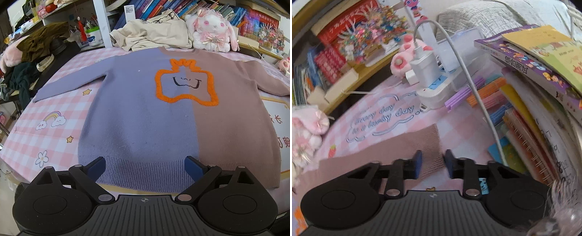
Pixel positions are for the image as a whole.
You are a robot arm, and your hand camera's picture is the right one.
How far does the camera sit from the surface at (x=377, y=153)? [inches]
Roughly 8 inches

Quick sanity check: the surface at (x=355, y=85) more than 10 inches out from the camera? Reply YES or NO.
YES

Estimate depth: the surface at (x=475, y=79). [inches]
Roughly 8 inches

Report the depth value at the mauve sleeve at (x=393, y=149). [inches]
Roughly 8 inches

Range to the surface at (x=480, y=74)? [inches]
Roughly 8 inches

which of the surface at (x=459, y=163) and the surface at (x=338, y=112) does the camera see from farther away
The surface at (x=338, y=112)

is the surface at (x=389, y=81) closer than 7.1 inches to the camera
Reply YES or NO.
NO

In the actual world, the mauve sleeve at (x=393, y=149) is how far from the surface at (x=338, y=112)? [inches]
Roughly 11 inches

